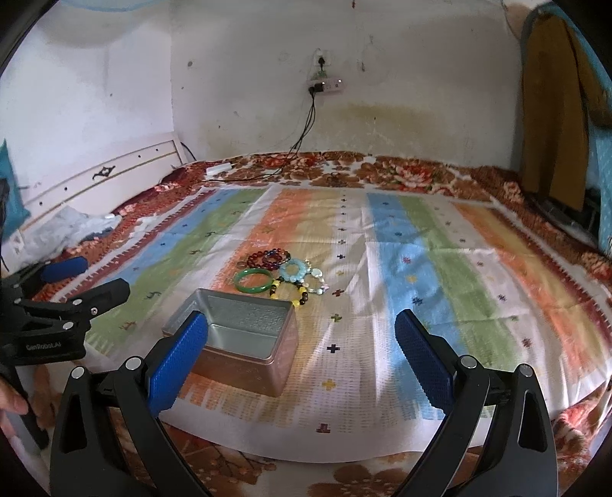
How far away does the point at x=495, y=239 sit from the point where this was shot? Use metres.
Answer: 0.521
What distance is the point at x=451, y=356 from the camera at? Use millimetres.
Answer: 69
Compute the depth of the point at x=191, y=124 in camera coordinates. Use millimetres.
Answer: 1200
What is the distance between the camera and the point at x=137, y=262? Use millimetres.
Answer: 476
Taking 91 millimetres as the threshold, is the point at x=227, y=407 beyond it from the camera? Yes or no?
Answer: Yes
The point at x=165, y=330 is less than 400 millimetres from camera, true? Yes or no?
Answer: Yes
